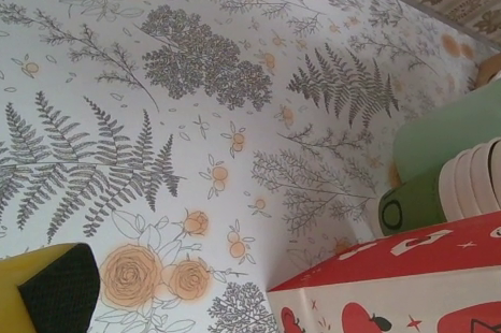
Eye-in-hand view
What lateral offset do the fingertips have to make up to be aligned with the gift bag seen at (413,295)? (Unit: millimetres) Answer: 57 mm to the right
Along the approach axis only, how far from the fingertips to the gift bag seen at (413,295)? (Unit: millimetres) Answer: 74 mm
